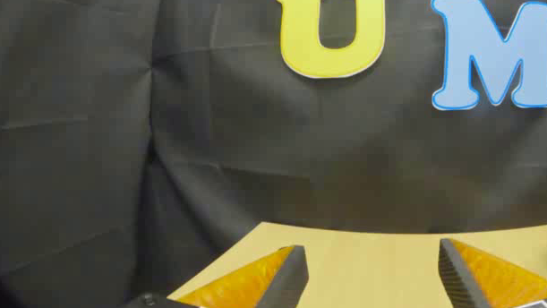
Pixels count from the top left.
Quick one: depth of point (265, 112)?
82.1 cm

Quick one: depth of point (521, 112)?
54.9 cm

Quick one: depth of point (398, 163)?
70.4 cm

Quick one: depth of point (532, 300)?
6.2 cm

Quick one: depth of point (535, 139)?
53.8 cm

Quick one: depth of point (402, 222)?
72.7 cm

